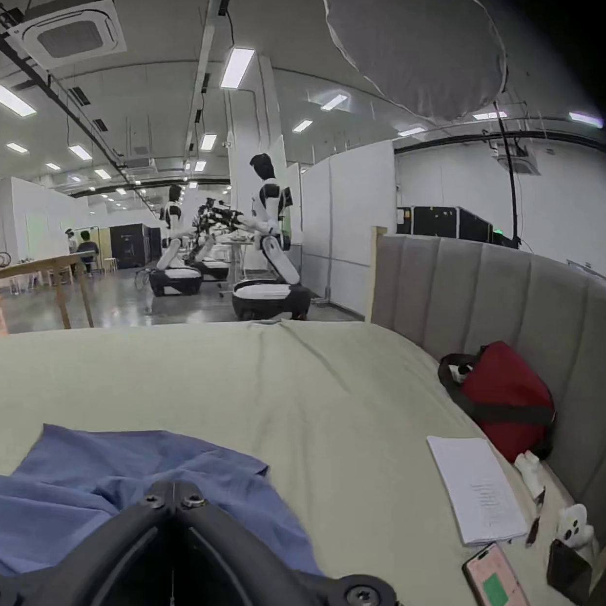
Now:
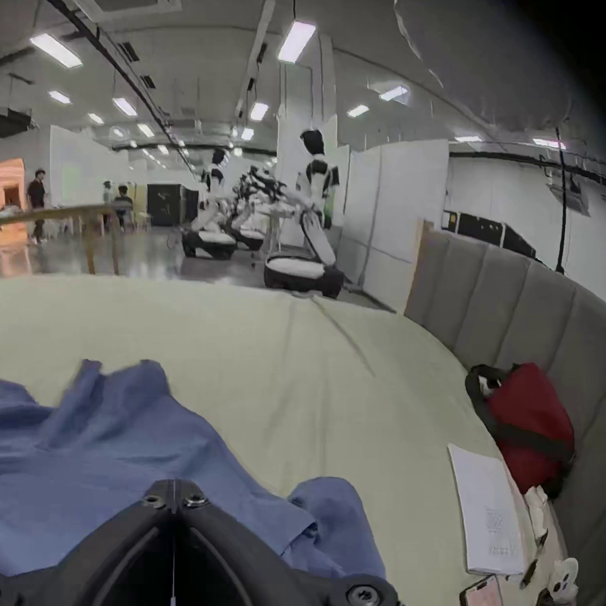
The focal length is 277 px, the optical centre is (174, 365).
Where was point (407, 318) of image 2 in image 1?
[374, 324]
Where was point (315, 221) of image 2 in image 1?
[275, 244]
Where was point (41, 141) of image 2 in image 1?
[3, 194]
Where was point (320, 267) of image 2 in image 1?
[286, 288]
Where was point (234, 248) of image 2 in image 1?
[200, 281]
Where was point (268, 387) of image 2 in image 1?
[248, 418]
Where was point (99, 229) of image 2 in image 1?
[67, 278]
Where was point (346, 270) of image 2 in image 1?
[311, 285]
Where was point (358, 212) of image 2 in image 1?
[315, 227]
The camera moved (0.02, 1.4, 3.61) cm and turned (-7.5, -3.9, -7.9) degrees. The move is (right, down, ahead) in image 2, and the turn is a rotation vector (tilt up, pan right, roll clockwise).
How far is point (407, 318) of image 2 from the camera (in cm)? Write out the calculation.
In image 1: (374, 324)
Lens distortion: too large to triangulate
Depth by eye ≈ 75.4 cm
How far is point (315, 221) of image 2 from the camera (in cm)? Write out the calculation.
In image 1: (275, 244)
Lens distortion: too large to triangulate
Depth by eye ≈ 195.8 cm
